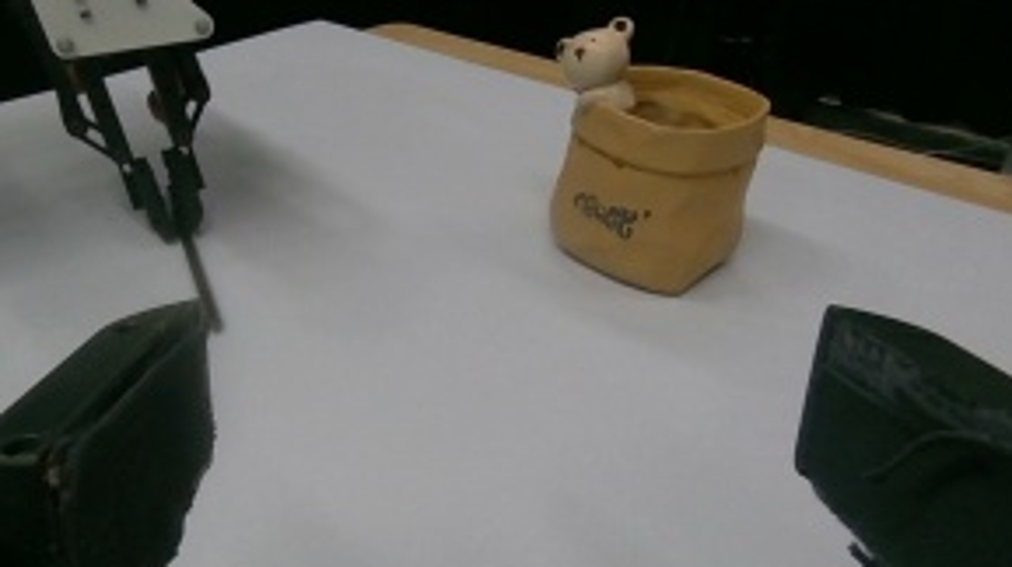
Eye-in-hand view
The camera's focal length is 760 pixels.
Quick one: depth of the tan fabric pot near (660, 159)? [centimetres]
I'd estimate 29.7 centimetres.
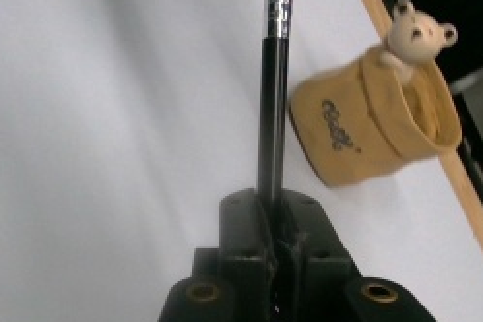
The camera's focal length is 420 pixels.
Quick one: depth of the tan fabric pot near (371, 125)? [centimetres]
I'd estimate 24.5 centimetres.
